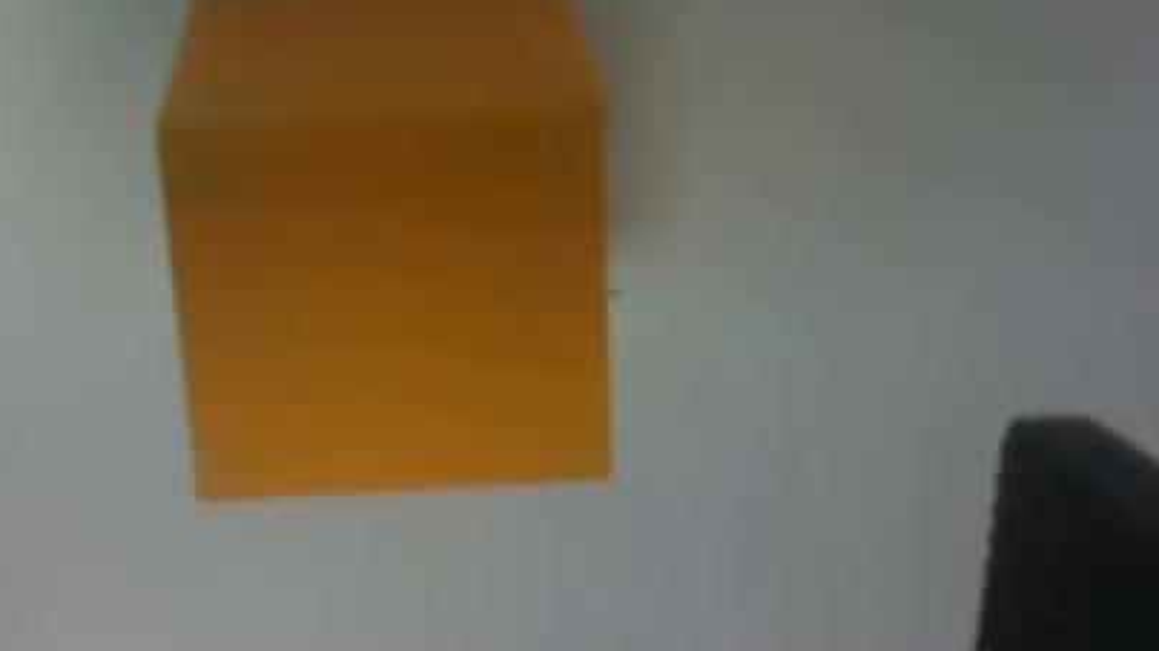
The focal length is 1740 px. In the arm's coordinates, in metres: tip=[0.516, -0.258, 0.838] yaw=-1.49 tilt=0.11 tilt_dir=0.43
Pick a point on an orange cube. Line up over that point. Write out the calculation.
Orange cube: pixel (377, 141)
Where the gripper would land: (392, 279)
Gap right in the image ≈ -0.002 m
Gap up in the image ≈ 0.013 m
Image right, in the arm's axes = (cos(yaw), sin(yaw)) = (cos(-1.49), sin(-1.49)) = (0.081, -0.997)
Image up, in the arm's axes = (-sin(yaw), cos(yaw)) = (0.997, 0.081)
Move = gap right × image right + gap up × image up = -0.002 × (0.081, -0.997) + 0.013 × (0.997, 0.081) = (0.013, 0.003) m
New position = tip + move = (0.516, -0.258) + (0.013, 0.003) = (0.529, -0.255) m
Distance to move = √(0.013² + 0.003²) = 0.013 m
Lined up before the move (within 0.02 m)? 0.013 < 0.02, so yes
